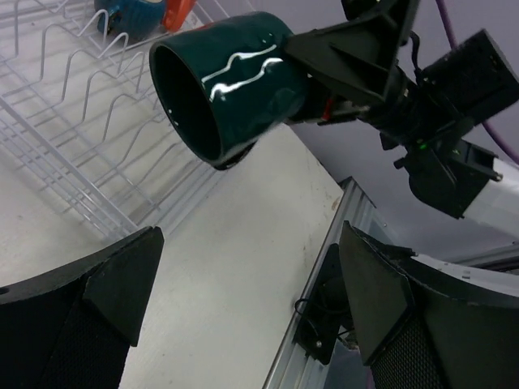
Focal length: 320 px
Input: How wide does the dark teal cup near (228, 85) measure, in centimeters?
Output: 9.6
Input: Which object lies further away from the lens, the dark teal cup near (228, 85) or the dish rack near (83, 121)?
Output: dish rack
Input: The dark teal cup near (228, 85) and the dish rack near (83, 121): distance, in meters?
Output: 0.269
